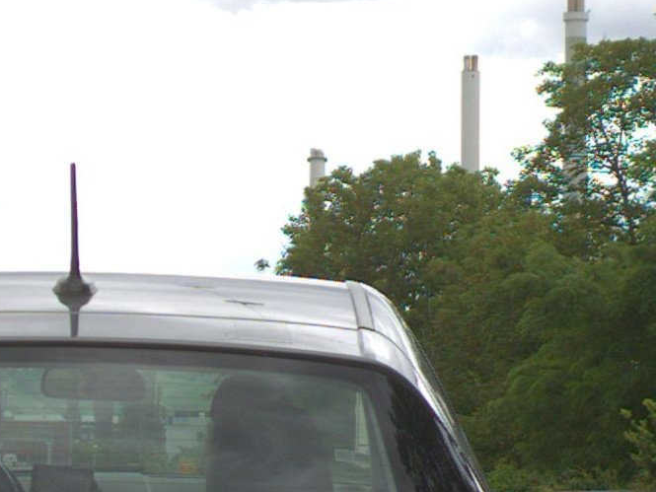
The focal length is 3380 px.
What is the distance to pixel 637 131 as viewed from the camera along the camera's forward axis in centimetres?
7650

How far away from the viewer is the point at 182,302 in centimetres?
546

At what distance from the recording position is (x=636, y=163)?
75.6m

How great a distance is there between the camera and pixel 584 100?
242 feet

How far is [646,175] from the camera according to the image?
7594cm

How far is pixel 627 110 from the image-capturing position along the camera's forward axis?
72.9m

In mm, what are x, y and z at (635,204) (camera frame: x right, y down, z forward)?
(6658, -878, 73435)

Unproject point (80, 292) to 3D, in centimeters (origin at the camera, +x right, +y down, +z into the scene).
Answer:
(-41, 8, 558)

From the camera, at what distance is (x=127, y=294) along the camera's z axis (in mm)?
5729

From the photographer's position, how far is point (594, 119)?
73938 mm

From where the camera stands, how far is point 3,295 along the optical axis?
5.73 m
